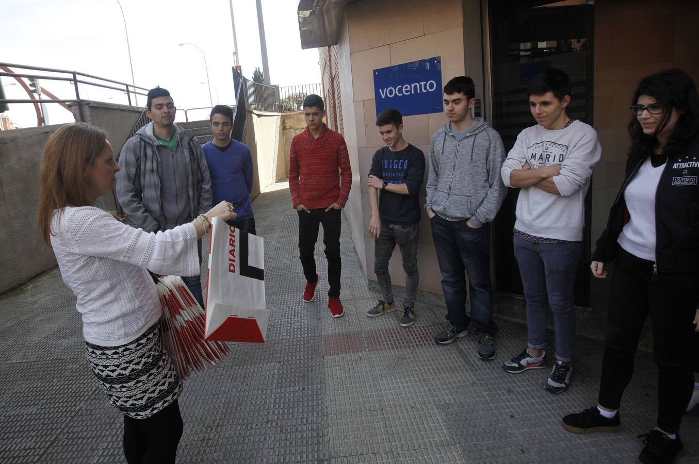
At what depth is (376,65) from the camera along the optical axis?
4.18 metres

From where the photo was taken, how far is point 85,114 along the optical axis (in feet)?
28.7

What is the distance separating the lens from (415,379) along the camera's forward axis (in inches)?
123

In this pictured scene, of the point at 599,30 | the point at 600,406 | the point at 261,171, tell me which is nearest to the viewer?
the point at 600,406

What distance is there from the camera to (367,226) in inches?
188

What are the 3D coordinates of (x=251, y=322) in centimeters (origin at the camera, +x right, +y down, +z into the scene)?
(-45, 42, 211)

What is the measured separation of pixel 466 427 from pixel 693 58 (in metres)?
4.54

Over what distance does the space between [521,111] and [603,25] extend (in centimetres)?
211

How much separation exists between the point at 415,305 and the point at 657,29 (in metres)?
3.78

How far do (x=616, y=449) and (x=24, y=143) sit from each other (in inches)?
282

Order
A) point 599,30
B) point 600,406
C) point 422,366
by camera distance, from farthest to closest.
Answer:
point 599,30 → point 422,366 → point 600,406

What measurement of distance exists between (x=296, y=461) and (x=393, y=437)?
55 cm

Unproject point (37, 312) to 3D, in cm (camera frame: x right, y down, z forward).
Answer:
(-342, 88, 499)

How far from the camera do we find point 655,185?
7.12 ft

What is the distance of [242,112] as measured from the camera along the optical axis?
10789 mm

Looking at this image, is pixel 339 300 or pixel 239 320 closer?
pixel 239 320

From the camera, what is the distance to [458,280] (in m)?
3.56

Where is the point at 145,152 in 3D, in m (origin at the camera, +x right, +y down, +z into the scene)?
(-1.49, -0.58, 3.32)

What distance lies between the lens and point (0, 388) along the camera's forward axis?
3.47 metres

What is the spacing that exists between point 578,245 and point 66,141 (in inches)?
106

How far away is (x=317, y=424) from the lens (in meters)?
2.74

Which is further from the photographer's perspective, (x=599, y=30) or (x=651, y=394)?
(x=599, y=30)
